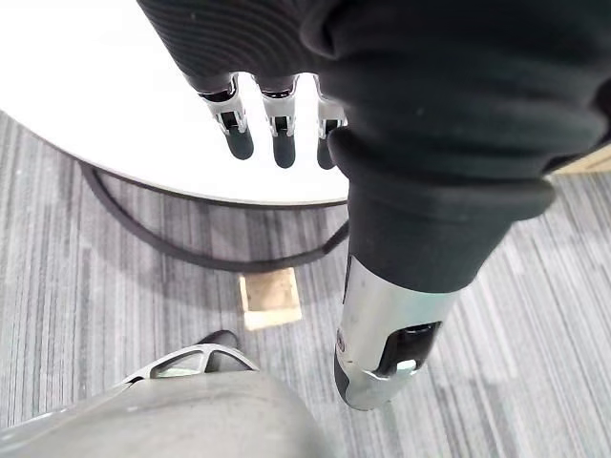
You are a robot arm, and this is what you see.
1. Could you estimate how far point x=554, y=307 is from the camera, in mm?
669
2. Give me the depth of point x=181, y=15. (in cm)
7
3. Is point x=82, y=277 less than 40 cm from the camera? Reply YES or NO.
NO.
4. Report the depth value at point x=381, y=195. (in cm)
6
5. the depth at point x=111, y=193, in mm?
534
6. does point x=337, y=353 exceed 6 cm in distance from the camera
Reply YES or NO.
YES.
